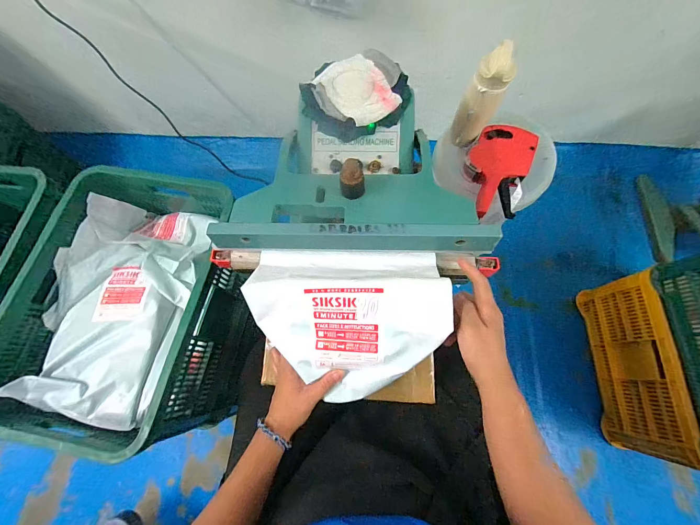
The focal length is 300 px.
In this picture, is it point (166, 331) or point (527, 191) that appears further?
point (527, 191)

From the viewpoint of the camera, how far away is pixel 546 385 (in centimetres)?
100.7

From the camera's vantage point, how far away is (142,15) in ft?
2.925

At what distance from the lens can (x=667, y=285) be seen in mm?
773

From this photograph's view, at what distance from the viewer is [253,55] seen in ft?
3.631

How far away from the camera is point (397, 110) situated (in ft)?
1.435

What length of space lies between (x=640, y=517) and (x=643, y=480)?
0.103m

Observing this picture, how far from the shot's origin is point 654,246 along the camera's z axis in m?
1.153

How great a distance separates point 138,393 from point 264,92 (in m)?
1.135

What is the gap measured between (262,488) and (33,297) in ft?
1.950

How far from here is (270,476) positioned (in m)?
0.368

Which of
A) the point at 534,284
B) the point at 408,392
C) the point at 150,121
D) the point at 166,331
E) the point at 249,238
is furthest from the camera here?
the point at 150,121

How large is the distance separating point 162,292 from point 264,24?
3.247ft

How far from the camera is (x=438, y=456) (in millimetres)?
393

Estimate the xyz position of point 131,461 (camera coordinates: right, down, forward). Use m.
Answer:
(-0.697, 0.637, 0.955)

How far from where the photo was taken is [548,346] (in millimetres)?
1037

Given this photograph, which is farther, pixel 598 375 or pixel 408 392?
pixel 598 375

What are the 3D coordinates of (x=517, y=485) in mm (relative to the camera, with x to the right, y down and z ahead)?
(174, 232, 311)

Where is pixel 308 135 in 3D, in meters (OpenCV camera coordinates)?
(-0.062, -0.190, 0.449)

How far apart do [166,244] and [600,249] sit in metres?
1.416

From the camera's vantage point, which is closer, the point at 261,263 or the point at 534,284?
the point at 261,263

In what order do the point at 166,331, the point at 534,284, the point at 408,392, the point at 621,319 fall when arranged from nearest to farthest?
the point at 408,392, the point at 166,331, the point at 621,319, the point at 534,284

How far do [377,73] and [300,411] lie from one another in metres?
0.489
